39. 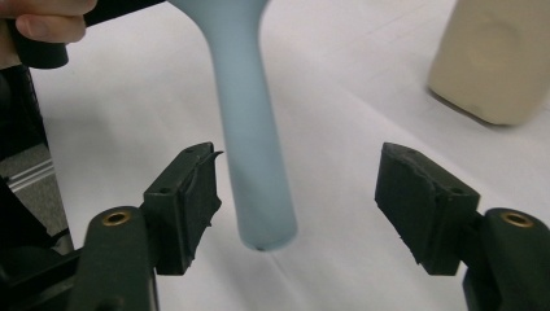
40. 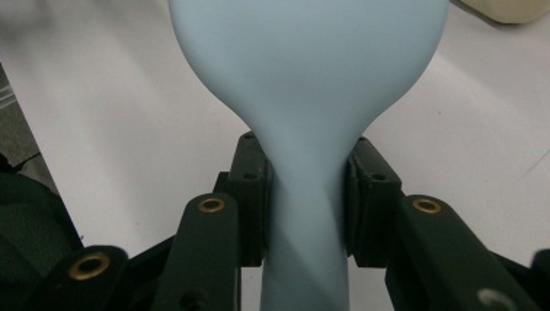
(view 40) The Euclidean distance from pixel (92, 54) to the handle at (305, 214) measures 22.6 centimetres.
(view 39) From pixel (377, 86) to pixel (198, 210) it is 23.0 centimetres.
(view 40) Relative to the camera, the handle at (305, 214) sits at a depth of 8.6 centimetres.
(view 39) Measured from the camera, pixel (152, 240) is 7.2 centimetres away.
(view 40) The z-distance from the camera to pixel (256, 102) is 7.7 centimetres.
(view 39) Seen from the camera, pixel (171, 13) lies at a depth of 39.4 centimetres.
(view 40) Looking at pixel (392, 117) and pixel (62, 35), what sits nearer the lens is pixel (392, 117).
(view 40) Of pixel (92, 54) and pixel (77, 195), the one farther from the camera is pixel (92, 54).
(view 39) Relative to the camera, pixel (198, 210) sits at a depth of 8.6 centimetres.
